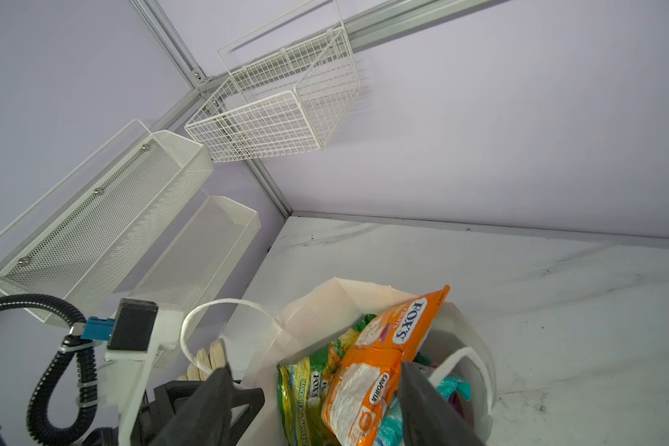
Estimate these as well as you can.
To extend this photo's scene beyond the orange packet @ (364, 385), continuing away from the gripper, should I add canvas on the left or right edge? right
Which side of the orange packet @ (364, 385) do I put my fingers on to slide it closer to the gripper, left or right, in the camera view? right
